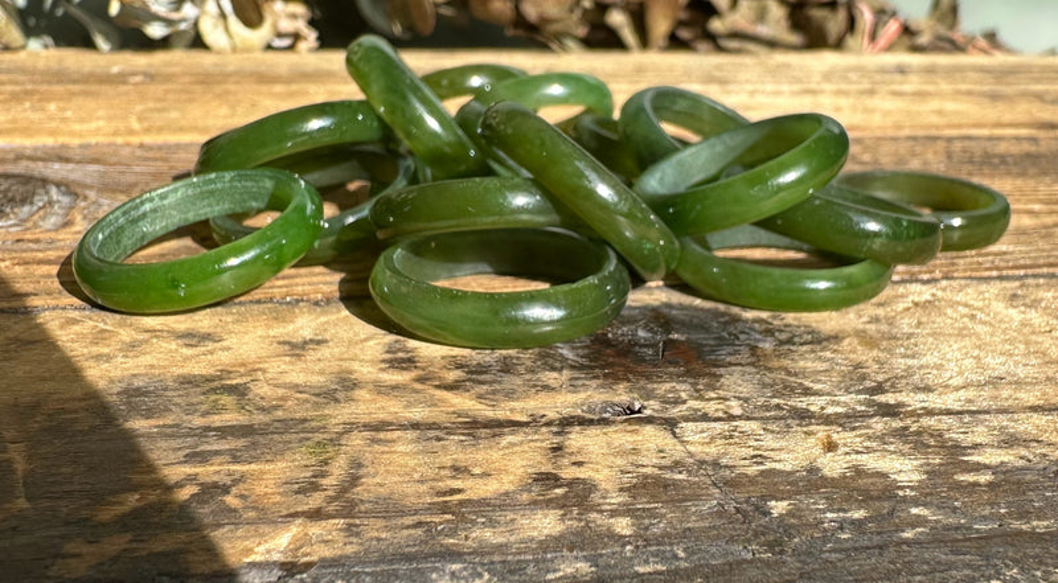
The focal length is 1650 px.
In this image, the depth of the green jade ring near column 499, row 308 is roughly 13.0 cm.
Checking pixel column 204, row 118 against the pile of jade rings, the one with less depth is the pile of jade rings.
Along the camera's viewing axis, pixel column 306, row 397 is 12.5 cm out.
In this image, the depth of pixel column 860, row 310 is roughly 14.2 cm.
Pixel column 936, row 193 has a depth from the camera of 16.1 cm.
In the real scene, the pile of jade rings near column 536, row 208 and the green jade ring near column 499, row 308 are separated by 1.1 cm, point to point.
